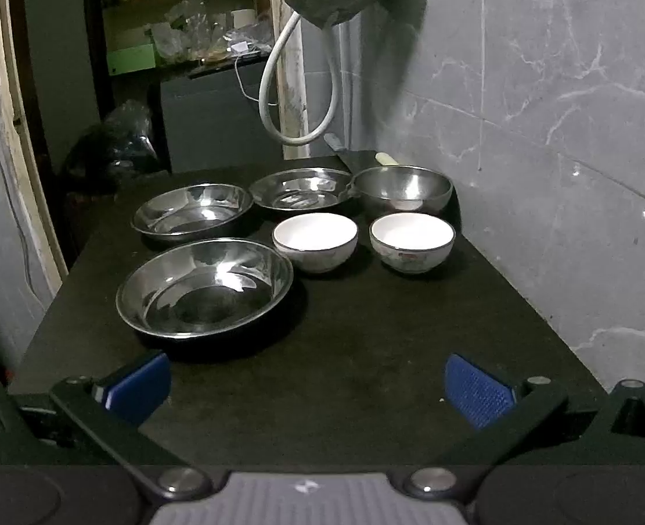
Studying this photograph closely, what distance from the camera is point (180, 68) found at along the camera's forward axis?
1909 millimetres

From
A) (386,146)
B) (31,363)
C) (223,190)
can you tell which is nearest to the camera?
(31,363)

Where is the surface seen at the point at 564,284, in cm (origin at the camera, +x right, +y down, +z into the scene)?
(20.6, 2.0, 32.5)

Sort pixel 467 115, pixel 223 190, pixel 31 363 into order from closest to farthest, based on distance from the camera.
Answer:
pixel 31 363 → pixel 467 115 → pixel 223 190

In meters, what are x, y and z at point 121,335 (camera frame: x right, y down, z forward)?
(-0.184, 0.068, 0.360)

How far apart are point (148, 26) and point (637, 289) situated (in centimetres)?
225.9

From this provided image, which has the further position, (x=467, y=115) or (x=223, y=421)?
(x=467, y=115)

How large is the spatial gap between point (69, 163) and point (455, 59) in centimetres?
187.2

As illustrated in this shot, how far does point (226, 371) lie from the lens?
32.1cm

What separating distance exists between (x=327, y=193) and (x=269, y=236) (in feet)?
0.459

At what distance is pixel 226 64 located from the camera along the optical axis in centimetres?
130.7

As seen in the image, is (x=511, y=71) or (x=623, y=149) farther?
(x=511, y=71)

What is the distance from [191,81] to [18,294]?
2.789 feet

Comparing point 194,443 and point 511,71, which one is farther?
point 511,71

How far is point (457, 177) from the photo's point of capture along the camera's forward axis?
498 millimetres

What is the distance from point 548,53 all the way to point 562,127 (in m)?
0.063

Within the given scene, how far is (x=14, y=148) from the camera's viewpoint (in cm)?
86.0

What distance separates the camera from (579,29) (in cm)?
24.1

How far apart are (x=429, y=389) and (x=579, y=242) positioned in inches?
6.56

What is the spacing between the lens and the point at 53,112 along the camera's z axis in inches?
64.45

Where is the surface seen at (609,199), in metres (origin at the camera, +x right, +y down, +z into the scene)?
(0.207, -0.043, 0.256)

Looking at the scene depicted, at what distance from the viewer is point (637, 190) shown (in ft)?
0.747

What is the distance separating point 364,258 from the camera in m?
0.461
